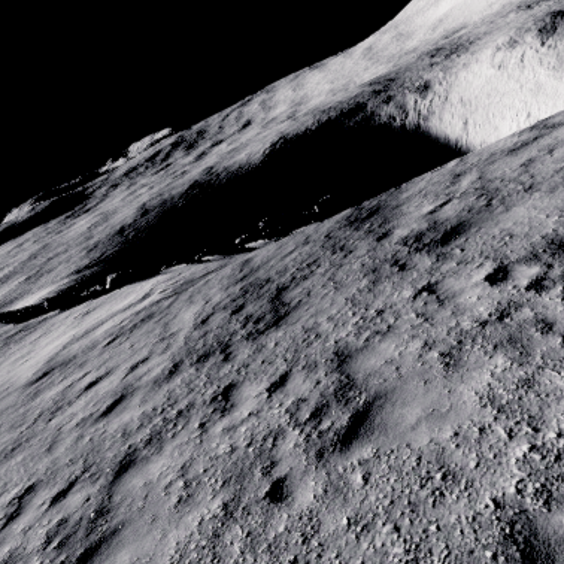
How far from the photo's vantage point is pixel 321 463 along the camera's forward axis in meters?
6.22

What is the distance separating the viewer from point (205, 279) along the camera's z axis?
54.1 ft

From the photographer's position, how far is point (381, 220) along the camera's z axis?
45.8ft

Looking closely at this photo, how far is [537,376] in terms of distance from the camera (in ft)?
20.5

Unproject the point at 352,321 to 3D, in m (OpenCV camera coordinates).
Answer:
(1.23, 0.73, 9.22)

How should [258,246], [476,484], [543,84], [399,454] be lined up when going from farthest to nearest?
1. [543,84]
2. [258,246]
3. [399,454]
4. [476,484]

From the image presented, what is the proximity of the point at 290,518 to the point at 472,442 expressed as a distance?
2.19 metres

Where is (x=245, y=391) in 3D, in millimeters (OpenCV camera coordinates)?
(-698, 1926, 8438)

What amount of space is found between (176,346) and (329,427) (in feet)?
18.9

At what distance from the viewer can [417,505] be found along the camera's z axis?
205 inches

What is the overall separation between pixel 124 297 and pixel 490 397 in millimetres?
15824

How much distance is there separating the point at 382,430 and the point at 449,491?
48.5 inches

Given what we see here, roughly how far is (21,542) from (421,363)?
6.64 m

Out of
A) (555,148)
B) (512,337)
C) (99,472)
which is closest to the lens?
(512,337)

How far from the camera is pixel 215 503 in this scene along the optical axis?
623cm

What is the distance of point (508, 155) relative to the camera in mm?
14634

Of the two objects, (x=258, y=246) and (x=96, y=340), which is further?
(x=258, y=246)

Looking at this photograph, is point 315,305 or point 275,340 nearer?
point 275,340

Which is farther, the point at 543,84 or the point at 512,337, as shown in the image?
the point at 543,84

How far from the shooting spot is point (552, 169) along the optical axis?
39.5 feet

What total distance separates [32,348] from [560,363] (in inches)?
675

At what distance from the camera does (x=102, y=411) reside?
998 centimetres

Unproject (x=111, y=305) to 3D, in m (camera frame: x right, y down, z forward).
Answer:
(-7.10, 0.98, 18.85)
